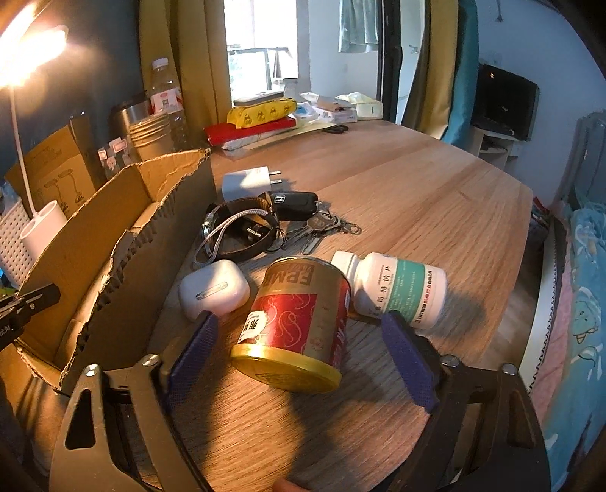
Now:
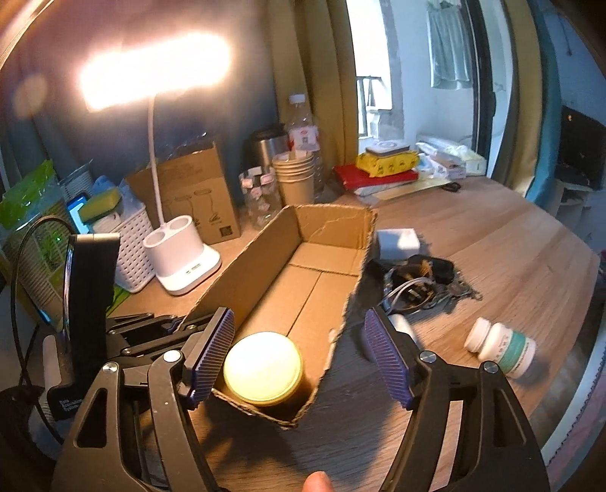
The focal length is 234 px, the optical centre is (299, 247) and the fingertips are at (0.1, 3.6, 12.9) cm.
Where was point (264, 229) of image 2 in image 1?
[99, 192]
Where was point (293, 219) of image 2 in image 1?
[138, 179]
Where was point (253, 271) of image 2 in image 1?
[87, 237]
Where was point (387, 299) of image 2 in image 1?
[207, 241]
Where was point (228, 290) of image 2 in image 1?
[59, 261]
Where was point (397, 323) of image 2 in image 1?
[218, 270]
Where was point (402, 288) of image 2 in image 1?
[224, 225]
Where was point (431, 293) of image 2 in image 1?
[272, 228]
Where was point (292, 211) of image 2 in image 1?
[135, 170]
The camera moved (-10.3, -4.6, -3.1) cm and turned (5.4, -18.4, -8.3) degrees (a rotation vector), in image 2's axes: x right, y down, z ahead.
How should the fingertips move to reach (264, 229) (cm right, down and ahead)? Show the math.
In image 1: (99, 192)
Lens distortion: too large to triangulate
Depth ≈ 28.8 cm
Right of the camera = (x - centre x) · depth / focal length = (264 - 299) · 28.8 / 234 = -4.3 cm
Down from the camera = (y - centre y) · depth / focal length = (229 - 247) · 28.8 / 234 = -2.2 cm
Offset = (right, down, depth) - fingertips = (-4.3, -2.2, 28.8) - (0.1, 3.6, 12.9) = (-4.4, -5.8, 15.9) cm
Would the fingertips close on that exact spot? no
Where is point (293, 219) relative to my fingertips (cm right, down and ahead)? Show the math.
In image 1: (138, 179)
Lens distortion: too large to triangulate
Depth ≈ 34.3 cm
Right of the camera = (x - centre x) · depth / focal length = (293 - 299) · 34.3 / 234 = -0.9 cm
Down from the camera = (y - centre y) · depth / focal length = (219 - 247) · 34.3 / 234 = -4.1 cm
Offset = (right, down, depth) - fingertips = (-0.9, -4.1, 34.3) - (0.1, 3.6, 12.9) = (-1.0, -7.7, 21.4) cm
Would the fingertips close on that exact spot? no
